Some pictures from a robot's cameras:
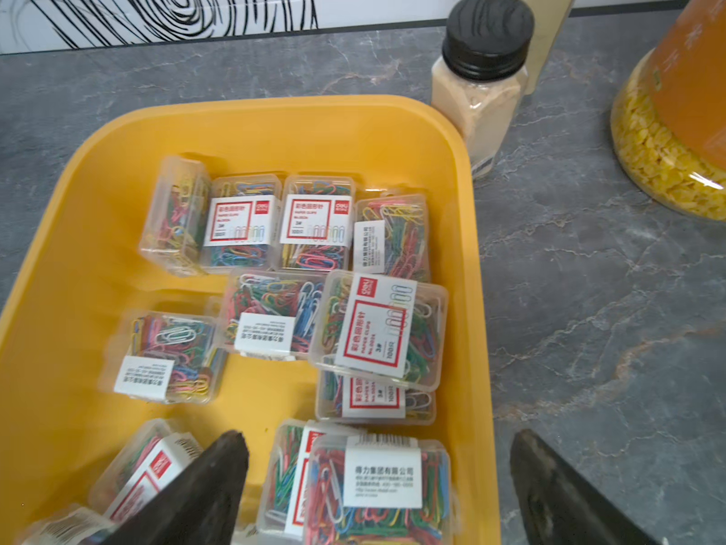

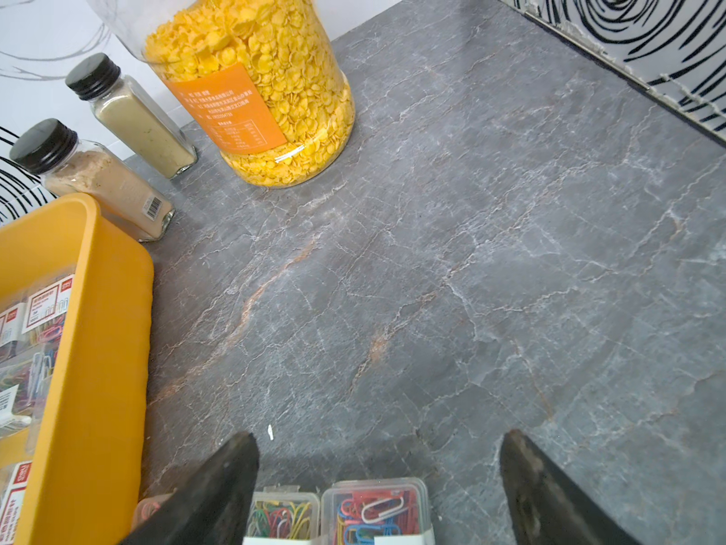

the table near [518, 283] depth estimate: 7.4 inches
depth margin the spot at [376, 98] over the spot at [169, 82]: 3.7 inches
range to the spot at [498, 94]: 10.4 inches
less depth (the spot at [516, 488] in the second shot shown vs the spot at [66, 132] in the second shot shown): the spot at [516, 488] in the second shot shown
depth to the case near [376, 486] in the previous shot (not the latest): 5.5 inches
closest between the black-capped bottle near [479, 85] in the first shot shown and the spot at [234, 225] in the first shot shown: the black-capped bottle near [479, 85] in the first shot shown
